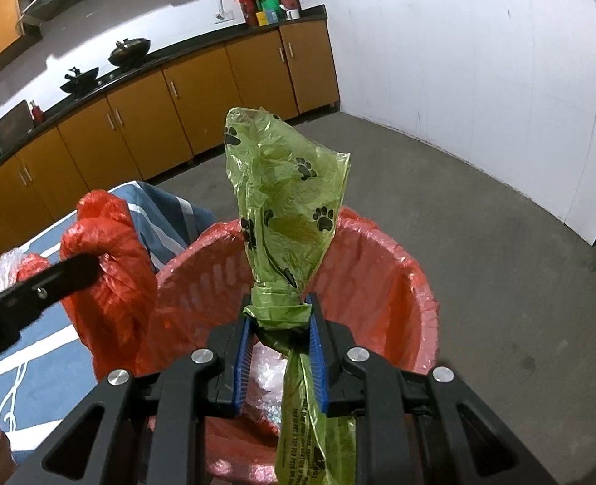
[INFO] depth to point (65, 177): 1.31 metres.
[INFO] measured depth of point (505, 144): 0.94 metres.
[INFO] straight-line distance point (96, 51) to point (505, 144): 2.66 metres.
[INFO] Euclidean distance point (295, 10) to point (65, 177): 2.00 metres.
